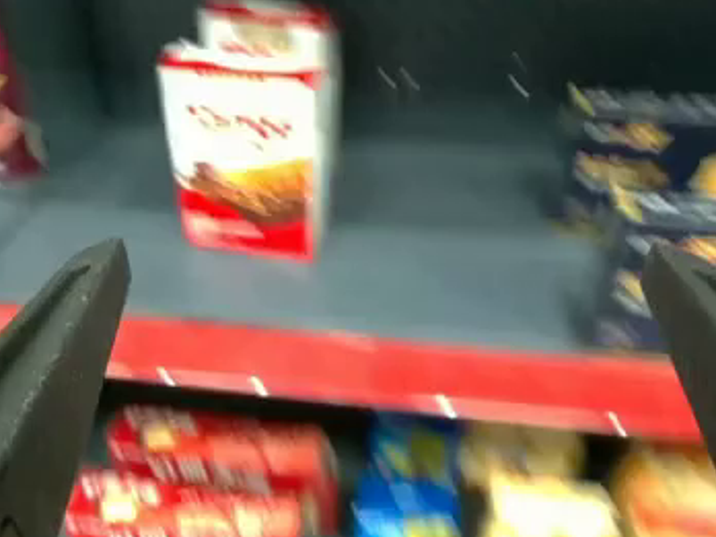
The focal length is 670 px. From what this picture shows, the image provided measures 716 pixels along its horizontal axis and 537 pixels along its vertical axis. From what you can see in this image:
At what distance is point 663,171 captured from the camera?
501 mm

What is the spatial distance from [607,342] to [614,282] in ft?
0.146

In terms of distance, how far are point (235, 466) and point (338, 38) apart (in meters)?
0.435

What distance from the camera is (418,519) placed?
0.651 meters

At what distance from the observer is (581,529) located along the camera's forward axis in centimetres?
65.8

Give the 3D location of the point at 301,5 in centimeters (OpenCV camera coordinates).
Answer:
(-5.1, -23.1, 59.3)

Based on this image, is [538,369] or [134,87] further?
[134,87]

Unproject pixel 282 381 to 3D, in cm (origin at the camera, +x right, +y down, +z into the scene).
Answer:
(-5.2, 7.7, 45.9)

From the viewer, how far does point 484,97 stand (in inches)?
24.55

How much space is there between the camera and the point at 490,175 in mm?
560

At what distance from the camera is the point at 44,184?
0.568 m

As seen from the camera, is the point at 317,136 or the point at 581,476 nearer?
the point at 317,136

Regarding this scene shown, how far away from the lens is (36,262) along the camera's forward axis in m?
0.479

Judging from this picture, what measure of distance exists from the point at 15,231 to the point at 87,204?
5.7cm

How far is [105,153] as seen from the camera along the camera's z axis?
0.598 meters

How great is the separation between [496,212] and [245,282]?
0.200 m

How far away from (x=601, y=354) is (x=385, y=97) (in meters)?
0.327

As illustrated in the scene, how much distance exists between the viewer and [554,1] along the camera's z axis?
56.7 cm

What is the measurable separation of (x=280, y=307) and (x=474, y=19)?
0.315m

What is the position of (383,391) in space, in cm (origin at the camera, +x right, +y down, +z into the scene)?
(1.6, 8.3, 45.2)
